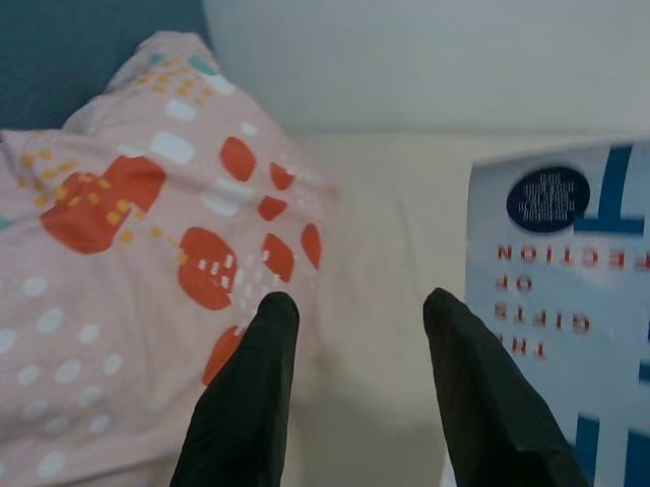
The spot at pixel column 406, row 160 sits 78.4cm from the camera.
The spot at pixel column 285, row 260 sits 46.6cm from the camera.
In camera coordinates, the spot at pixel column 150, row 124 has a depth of 40.9cm.
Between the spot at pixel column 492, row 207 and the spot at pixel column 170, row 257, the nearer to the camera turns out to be the spot at pixel column 492, row 207.
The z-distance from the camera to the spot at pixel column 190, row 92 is 48.3cm.
